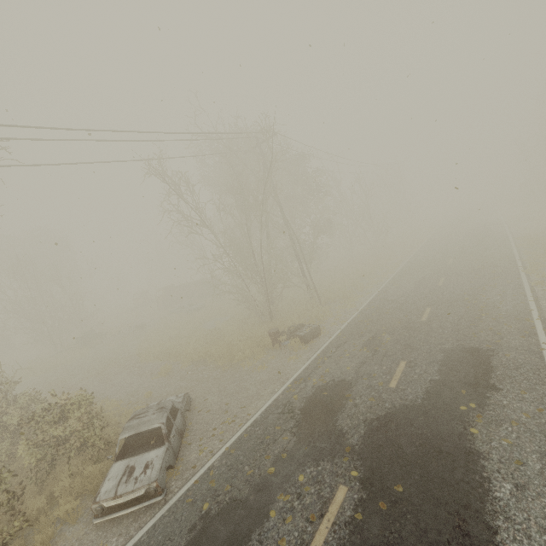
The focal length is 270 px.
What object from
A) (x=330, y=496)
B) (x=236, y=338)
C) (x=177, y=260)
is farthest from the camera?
(x=177, y=260)

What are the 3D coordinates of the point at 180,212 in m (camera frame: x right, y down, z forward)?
(-5.07, -3.30, 14.96)

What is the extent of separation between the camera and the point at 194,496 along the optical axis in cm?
645

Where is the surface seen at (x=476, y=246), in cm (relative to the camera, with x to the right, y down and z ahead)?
(1677, -221, 2250)

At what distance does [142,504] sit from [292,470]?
3.71m

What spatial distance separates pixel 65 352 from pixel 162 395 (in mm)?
17622

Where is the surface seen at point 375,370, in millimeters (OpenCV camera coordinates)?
(3492, 3318, 9273)

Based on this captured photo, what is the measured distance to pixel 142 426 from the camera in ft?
26.5

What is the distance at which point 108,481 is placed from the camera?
6.97 meters

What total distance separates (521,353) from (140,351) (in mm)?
21566

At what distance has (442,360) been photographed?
348 inches

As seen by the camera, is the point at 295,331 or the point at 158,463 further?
the point at 295,331

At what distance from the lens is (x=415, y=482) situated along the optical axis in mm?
5332

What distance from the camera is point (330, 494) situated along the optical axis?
218 inches

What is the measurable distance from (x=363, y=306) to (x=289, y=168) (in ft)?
49.9

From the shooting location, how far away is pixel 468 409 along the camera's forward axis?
6.70 metres

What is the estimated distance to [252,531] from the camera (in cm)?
526

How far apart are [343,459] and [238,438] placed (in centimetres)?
322

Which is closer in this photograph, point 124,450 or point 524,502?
point 524,502

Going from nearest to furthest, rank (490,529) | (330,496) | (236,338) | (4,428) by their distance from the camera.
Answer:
(490,529) → (330,496) → (4,428) → (236,338)

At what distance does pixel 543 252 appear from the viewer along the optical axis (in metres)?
17.5

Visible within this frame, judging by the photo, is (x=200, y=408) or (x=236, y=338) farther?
(x=236, y=338)
